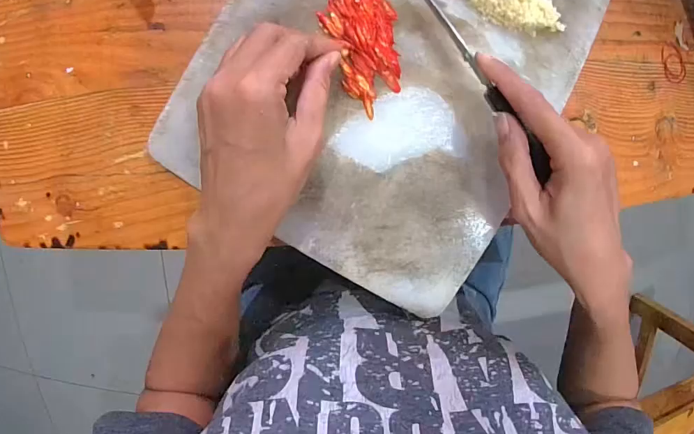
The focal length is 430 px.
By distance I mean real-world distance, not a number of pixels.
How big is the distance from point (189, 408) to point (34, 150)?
0.232m

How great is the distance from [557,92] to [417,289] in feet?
0.582

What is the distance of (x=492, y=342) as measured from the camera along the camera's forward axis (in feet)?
0.911

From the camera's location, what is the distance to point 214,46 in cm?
25.7

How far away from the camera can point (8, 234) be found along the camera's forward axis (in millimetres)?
283

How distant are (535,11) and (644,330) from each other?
117.2 centimetres

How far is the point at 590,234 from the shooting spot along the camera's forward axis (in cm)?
21.6

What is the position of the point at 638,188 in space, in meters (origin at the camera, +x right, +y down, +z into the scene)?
(0.257, -0.014, 0.313)

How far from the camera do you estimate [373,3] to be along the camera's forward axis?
10.06 inches

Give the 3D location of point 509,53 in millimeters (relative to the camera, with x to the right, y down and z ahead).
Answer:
(118, -111, 274)

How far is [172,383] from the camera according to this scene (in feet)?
0.939

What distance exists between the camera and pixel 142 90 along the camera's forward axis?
10.62 inches

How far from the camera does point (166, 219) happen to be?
0.292 m

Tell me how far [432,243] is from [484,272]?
9.99 inches

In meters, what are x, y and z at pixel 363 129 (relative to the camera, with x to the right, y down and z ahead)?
(0.012, -0.057, 0.280)

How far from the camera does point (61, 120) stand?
10.60 inches
